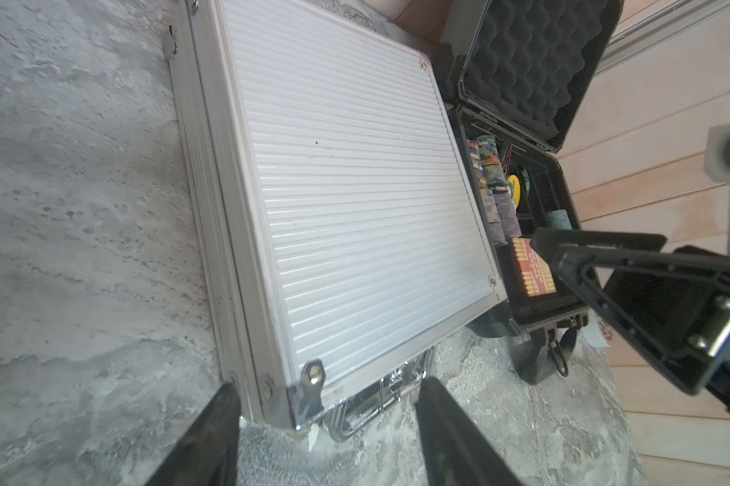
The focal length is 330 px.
From the fingertips, the distance to the black case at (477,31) comes to 13.2 in.
